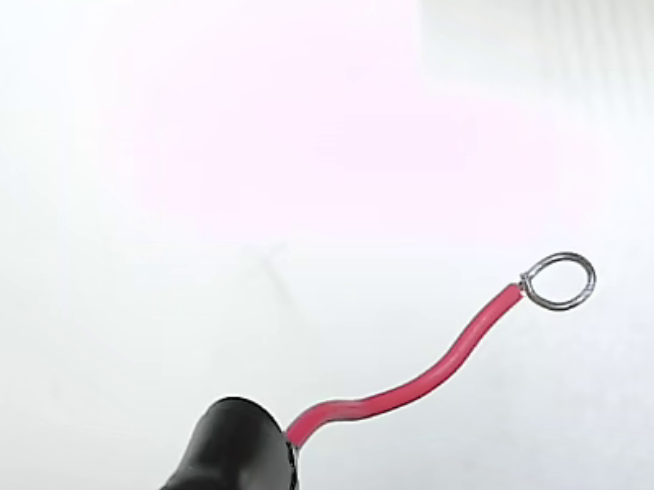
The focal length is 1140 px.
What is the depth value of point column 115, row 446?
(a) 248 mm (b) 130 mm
(a) 248 mm
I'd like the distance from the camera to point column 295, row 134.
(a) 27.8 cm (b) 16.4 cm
(a) 27.8 cm
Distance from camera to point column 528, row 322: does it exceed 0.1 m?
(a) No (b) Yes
(b) Yes
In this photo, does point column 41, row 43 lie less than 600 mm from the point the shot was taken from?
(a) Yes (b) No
(a) Yes
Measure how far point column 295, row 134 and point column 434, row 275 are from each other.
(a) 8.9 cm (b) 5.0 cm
(b) 5.0 cm
